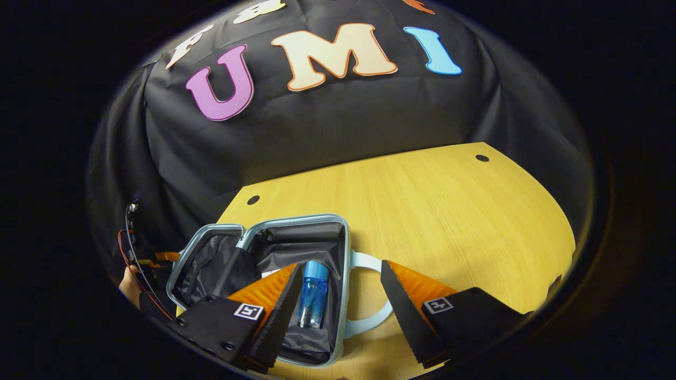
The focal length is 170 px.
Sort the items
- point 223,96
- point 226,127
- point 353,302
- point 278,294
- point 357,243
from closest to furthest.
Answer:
point 278,294 → point 353,302 → point 357,243 → point 223,96 → point 226,127

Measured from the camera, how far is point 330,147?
590 millimetres

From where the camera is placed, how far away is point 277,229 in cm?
35.0

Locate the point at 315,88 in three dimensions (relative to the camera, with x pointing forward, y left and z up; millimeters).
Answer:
(435, 71, 385)

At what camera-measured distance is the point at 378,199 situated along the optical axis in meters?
0.441

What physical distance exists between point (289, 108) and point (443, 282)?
65.5cm

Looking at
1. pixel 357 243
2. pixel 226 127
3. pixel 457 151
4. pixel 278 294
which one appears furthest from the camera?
pixel 457 151

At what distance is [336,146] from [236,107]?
1.332ft

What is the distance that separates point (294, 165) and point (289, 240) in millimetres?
374

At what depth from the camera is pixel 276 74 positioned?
0.384 m

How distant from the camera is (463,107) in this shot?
46.2 centimetres

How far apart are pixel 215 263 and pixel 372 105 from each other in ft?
2.342

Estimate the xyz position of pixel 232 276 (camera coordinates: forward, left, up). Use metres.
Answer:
(0.247, 0.207, -0.182)

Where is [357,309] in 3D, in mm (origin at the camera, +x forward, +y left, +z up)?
(222, -34, -219)

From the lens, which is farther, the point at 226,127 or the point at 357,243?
the point at 226,127

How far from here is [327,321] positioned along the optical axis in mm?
186

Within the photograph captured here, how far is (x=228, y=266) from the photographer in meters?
0.258

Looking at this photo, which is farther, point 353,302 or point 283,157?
point 283,157

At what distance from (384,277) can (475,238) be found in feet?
0.907

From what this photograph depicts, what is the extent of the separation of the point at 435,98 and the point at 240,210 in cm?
87.1

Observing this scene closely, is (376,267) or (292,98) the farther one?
(292,98)

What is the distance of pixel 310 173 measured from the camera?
64.6 centimetres

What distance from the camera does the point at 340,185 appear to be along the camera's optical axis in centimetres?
53.5
